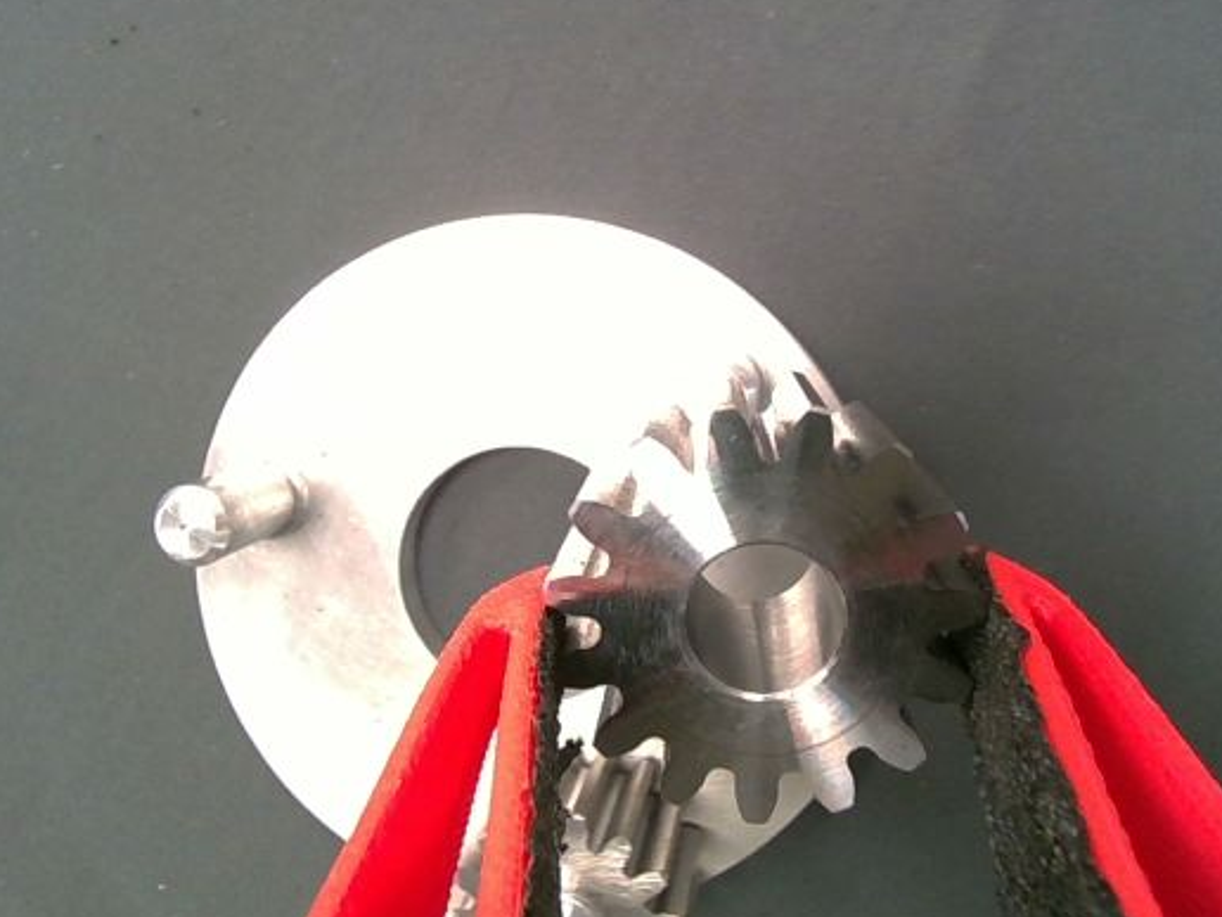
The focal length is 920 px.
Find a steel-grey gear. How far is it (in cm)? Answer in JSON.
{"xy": [777, 612], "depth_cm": 8.8}
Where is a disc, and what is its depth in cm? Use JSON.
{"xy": [342, 387], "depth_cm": 17.5}
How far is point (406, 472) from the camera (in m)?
0.175
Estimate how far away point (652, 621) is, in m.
0.086
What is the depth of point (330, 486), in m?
0.177
